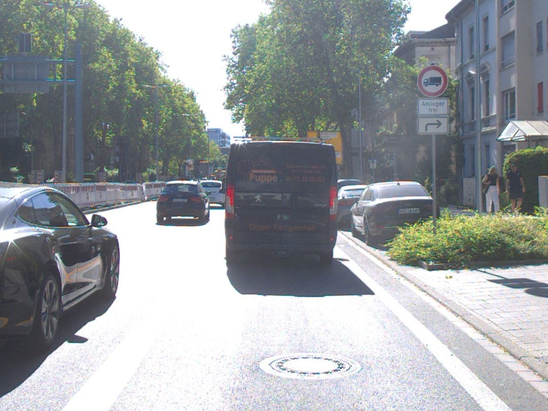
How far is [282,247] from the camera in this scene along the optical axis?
42.1ft

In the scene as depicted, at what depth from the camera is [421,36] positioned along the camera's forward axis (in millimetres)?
70207

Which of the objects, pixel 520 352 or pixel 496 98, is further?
pixel 496 98

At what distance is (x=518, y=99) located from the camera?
37.3 metres

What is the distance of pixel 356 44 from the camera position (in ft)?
164

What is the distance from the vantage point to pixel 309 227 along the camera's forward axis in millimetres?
12876

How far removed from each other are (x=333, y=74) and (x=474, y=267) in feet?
128

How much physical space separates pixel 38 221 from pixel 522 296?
5898 millimetres

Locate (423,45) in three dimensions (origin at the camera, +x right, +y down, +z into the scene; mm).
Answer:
(13499, -13744, 66591)

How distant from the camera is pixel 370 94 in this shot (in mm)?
55710

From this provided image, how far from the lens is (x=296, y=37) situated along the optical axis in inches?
1997

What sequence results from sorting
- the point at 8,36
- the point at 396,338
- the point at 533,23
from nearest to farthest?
the point at 396,338, the point at 533,23, the point at 8,36

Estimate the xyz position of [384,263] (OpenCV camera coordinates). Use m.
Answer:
(2.11, 1.05, 14.20)

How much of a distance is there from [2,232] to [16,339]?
0.88 m

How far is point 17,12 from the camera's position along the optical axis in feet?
169

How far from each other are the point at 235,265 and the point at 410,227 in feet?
13.0

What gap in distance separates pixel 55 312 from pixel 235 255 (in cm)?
594

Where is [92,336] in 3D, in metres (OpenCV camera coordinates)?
(-1.78, 1.22, 7.37)

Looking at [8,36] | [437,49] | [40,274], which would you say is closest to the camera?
[40,274]

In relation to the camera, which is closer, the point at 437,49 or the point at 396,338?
the point at 396,338

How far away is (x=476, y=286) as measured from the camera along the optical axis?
1045cm

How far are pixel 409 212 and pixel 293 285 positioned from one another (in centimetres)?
701

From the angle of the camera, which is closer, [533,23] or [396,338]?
[396,338]
